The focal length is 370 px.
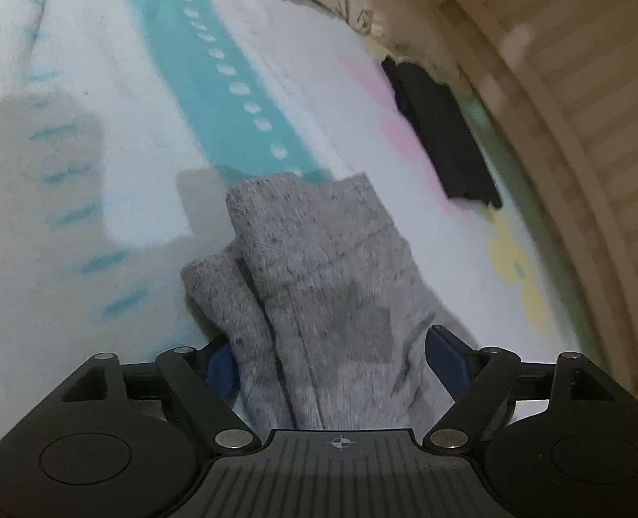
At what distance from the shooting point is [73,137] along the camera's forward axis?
132mm

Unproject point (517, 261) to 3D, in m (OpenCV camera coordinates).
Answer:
(0.383, 0.006, 0.637)

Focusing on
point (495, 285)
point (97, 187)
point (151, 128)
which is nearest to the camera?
point (97, 187)

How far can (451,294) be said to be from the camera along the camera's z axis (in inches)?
14.38

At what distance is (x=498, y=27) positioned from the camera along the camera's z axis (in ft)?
3.232

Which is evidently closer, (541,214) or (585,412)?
(585,412)

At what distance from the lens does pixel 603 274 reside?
1.014 meters

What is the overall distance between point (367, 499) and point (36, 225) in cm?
14.0

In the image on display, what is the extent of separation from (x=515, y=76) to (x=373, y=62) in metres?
0.807

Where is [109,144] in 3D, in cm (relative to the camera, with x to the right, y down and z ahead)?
(-9.9, -5.3, 14.6)

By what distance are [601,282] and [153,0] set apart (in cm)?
141.9

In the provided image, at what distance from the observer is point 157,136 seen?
16.9cm

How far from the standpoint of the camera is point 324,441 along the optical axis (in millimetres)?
63

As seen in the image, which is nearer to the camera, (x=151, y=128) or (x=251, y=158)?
(x=151, y=128)

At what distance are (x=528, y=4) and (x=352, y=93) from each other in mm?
1172

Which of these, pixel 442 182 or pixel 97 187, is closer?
pixel 97 187

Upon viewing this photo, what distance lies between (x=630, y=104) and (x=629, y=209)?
0.387 metres

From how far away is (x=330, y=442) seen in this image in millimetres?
62

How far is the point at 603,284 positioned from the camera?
1015 mm

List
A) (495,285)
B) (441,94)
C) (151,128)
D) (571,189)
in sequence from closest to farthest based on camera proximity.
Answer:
(151,128), (495,285), (441,94), (571,189)

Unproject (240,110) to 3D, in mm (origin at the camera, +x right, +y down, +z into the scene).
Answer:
(-54, -100, 230)

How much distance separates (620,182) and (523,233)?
2.019ft

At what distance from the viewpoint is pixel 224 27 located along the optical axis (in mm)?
261
